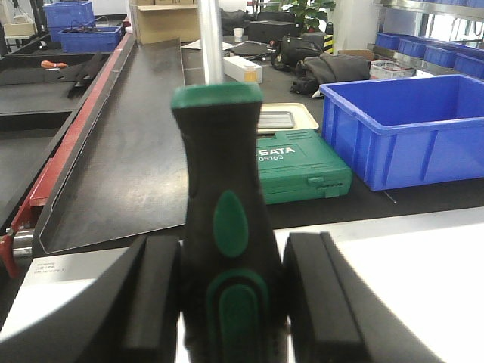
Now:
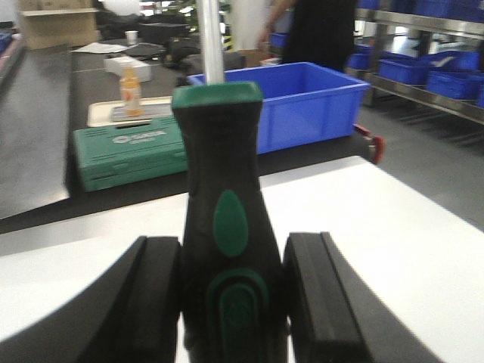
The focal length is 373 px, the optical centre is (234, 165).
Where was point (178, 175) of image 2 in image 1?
[309, 202]
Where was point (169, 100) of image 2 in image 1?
[285, 108]
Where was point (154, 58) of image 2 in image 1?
[263, 58]
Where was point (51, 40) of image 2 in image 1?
[161, 35]
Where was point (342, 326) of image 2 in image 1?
on the gripper
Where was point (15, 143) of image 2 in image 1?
[135, 145]
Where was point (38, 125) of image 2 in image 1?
[156, 126]
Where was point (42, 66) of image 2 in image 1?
[154, 61]
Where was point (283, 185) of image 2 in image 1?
[440, 231]
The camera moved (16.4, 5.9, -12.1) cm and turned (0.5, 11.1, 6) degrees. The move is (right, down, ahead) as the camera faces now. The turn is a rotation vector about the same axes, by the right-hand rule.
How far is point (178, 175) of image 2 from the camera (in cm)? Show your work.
Match in image 1: (309, 202)
Lens distortion: small
With the camera's turn undone = (309, 202) rotated by (-0.5, -11.1, -6) degrees = (239, 200)
Disparity in x = 239 − 178 = 61 px
Pixels from centre = 239 − 234 = 5 px
Depth = (focal length × move right − pixels from centre × move ahead) / disparity = (373 × 16.4 − 5 × (-12.1)) / 61 = (6117.2 − (-60.5)) / 61 = 6177.7 / 61 = 101.3 cm
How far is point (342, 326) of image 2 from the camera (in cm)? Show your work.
Match in image 1: it moves with the camera, so can't triangulate
Estimated depth ≈ 7.5 cm
